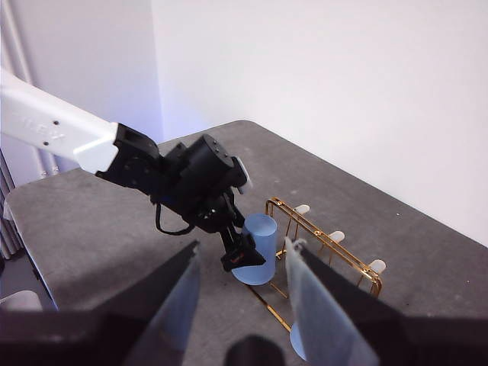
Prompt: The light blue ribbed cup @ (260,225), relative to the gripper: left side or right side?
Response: right

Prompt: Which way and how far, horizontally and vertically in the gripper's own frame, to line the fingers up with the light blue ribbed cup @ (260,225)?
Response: 0.6 inches to the right, then 7.5 inches down.

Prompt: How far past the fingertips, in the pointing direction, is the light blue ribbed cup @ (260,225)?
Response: Approximately 15.0 inches.

